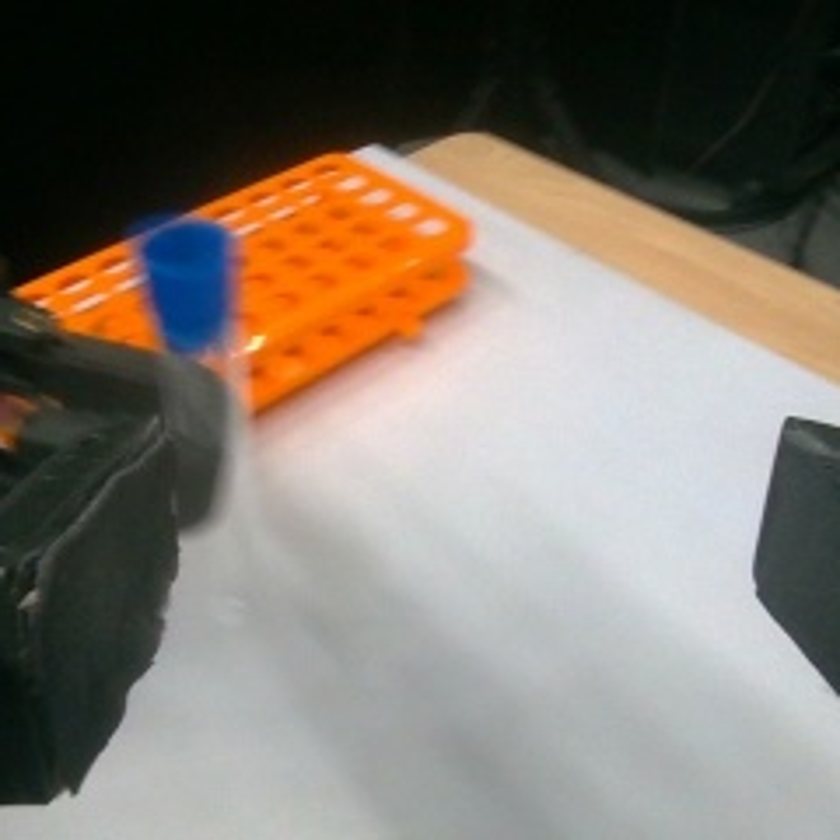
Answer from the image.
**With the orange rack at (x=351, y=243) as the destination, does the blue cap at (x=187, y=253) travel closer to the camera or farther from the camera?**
Farther.

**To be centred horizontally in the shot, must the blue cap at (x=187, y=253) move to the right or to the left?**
Right.

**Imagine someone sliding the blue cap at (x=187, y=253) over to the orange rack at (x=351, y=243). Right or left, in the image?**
Right.

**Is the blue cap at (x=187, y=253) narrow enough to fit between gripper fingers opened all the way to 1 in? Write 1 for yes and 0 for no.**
1

